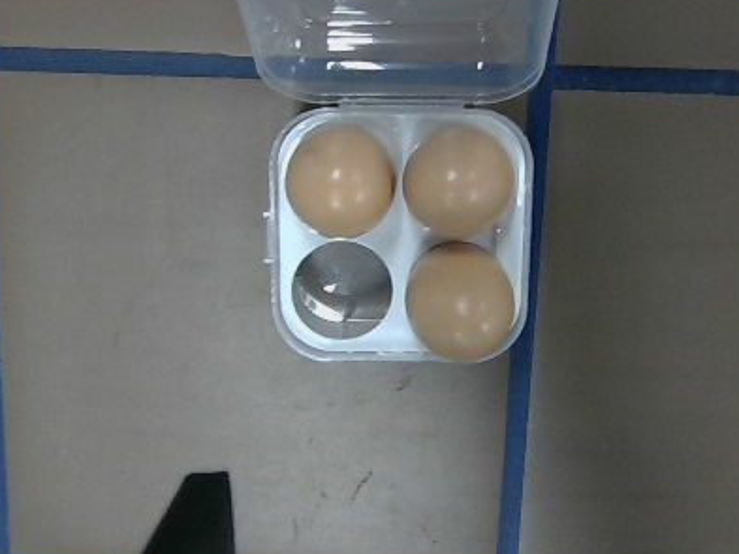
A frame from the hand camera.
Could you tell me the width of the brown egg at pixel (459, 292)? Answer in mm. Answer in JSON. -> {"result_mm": 40}
